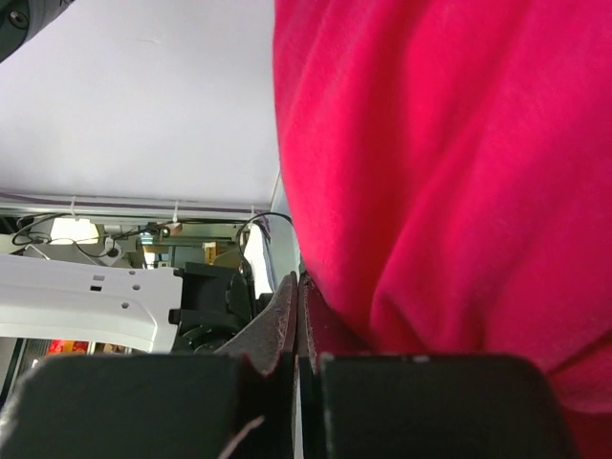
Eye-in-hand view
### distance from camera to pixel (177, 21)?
About 41.6 centimeters

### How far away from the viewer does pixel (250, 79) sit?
About 49.5 centimeters

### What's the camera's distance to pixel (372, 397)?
About 3.2 centimeters

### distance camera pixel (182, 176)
About 64.1 centimeters

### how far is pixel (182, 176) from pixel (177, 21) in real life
About 27.4 centimeters

